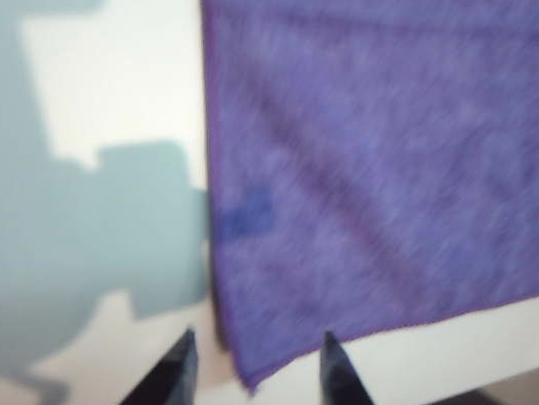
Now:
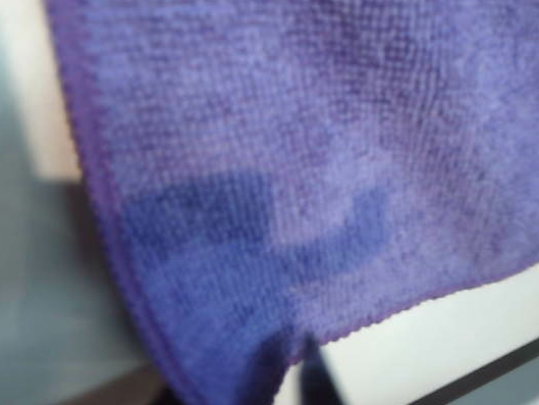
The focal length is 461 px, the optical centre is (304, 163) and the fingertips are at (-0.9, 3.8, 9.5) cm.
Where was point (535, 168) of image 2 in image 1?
[432, 249]
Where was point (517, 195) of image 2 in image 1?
[420, 264]
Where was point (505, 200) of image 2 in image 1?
[413, 267]
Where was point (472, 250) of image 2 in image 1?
[403, 298]
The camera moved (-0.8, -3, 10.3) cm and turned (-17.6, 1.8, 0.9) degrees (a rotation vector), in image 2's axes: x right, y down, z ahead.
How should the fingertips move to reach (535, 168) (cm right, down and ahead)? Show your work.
In image 1: (432, 249)
Lens distortion: small
Without the rotation = (432, 249) rotated by (17.6, -1.8, -0.9) degrees = (416, 104)
Parallax in x = 416 - 535 = -119 px
Pixels from centre = 416 - 304 = 112 px
Depth = (focal length × move right - pixels from centre × move ahead) / parallax = (461 × (-0.8) - 112 × 10.3) / (-119) = (-368.8 - 1153.6) / (-119) = -1522.4 / (-119) = 12.8 cm
Right of the camera = (x - centre x) × depth / focal length = (535 - 304) × 12.8 / 461 = 6.4 cm
Down from the camera = (y - centre y) × depth / focal length = (168 - 163) × 12.8 / 461 = 0.1 cm
From the fingertips = (right, down, depth) - fingertips = (6.4, 0.1, 12.8) - (-0.9, 3.8, 9.5) = (7.3, -3.7, 3.3) cm
Is that point where the fingertips would close? no
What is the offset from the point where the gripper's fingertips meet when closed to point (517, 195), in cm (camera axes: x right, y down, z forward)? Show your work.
In image 1: (420, 264)
Lens distortion: small
Without the rotation = (420, 264) rotated by (17.6, -1.8, -0.9) degrees = (403, 119)
Parallax in x = 403 - 517 = -114 px
Pixels from centre = 403 - 304 = 99 px
Depth = (focal length × move right - pixels from centre × move ahead) / parallax = (461 × (-0.8) - 99 × 10.3) / (-114) = (-368.8 - 1019.7) / (-114) = -1388.5 / (-114) = 12.2 cm
Right of the camera = (x - centre x) × depth / focal length = (517 - 304) × 12.2 / 461 = 5.6 cm
Down from the camera = (y - centre y) × depth / focal length = (195 - 163) × 12.2 / 461 = 0.8 cm
From the fingertips = (right, down, depth) - fingertips = (5.6, 0.8, 12.2) - (-0.9, 3.8, 9.5) = (6.5, -3.0, 2.7) cm
Is that point where the fingertips would close? no
